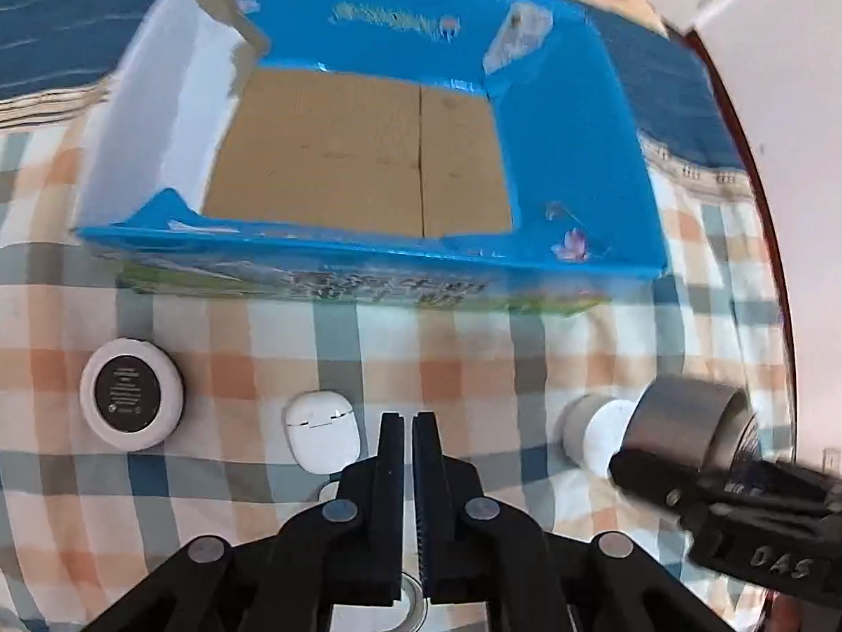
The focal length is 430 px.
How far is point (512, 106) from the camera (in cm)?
34.5
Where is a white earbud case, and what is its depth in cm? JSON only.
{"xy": [323, 431], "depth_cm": 26.3}
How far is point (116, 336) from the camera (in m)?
0.238
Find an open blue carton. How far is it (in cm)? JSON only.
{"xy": [365, 158], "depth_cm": 31.5}
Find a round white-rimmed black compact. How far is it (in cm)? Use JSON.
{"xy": [132, 393], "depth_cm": 22.4}
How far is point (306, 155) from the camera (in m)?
0.302
